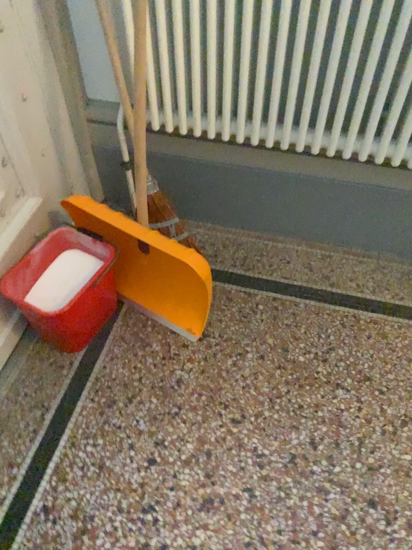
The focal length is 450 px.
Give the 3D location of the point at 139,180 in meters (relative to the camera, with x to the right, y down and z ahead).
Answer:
(-0.19, -0.26, 1.35)

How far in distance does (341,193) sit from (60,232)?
3.05 ft

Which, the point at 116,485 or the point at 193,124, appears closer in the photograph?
the point at 116,485

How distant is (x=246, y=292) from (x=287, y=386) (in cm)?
37

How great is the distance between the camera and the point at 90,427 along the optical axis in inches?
50.9

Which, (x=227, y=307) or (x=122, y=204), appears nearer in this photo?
(x=227, y=307)

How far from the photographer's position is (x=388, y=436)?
1250mm

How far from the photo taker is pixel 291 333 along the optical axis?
1473mm

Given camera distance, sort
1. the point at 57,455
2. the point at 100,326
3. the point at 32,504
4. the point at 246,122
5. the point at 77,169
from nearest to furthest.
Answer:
the point at 32,504 < the point at 57,455 < the point at 246,122 < the point at 100,326 < the point at 77,169

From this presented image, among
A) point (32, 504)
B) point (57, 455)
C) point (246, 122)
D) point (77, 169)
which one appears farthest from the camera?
point (77, 169)

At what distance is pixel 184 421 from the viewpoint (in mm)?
1296

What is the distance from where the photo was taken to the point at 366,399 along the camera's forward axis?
1.32m

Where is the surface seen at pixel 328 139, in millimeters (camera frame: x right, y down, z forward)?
(369, -388, 1361)

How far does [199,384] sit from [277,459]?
0.30 m

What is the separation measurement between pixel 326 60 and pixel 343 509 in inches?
45.3

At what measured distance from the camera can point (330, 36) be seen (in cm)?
115

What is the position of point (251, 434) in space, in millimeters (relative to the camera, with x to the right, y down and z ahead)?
(128, 458, 1266)

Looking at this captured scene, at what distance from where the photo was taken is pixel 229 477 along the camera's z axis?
120cm

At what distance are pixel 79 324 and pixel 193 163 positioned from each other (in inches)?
26.8

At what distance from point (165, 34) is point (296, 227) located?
0.80m

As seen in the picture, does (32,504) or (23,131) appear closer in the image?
(32,504)

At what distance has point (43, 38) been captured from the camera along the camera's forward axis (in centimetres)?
132

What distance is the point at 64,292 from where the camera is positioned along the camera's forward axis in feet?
4.55
